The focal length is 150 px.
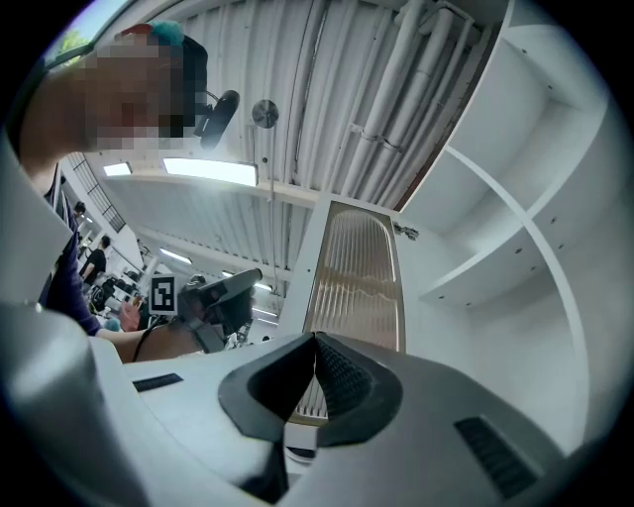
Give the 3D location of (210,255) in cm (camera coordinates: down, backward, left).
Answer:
(0.2, -290.0, 236.0)

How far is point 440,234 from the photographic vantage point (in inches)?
19.74

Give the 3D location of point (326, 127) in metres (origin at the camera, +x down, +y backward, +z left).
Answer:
(-1.088, -1.035, -0.076)

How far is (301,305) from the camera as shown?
27.4 cm

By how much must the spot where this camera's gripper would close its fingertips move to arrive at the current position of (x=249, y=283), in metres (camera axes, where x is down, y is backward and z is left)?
(-0.009, -0.119, 0.102)

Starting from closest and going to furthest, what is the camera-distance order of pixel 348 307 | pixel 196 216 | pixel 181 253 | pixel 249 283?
pixel 249 283
pixel 348 307
pixel 196 216
pixel 181 253

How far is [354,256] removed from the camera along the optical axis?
0.360 meters

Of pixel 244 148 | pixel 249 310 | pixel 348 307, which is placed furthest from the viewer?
pixel 244 148

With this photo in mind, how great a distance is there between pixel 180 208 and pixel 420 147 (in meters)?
3.434

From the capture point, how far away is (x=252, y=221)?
2104mm

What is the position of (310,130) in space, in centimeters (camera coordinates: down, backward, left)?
(-108.4, -106.7, 5.9)

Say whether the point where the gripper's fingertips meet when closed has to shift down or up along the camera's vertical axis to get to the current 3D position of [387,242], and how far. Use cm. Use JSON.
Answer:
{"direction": "up", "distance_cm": 9.3}

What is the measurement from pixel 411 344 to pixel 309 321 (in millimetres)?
221

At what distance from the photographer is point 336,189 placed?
150.3 cm

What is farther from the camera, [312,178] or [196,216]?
[196,216]

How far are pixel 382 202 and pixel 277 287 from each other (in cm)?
320.4

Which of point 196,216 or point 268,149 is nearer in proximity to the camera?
point 268,149

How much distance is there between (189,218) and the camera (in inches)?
89.12

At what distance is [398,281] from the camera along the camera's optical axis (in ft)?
1.110

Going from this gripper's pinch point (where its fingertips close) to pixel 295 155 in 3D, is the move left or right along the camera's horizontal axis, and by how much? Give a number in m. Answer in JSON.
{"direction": "left", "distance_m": 0.204}

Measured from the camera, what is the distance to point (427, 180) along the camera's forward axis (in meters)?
0.373

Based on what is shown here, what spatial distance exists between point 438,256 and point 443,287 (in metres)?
0.213

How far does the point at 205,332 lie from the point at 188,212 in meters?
3.029

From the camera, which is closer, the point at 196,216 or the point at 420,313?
the point at 420,313

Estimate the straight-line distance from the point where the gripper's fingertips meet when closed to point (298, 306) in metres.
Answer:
0.173

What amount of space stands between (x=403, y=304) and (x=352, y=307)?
12.8 centimetres

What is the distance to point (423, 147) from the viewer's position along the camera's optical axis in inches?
29.47
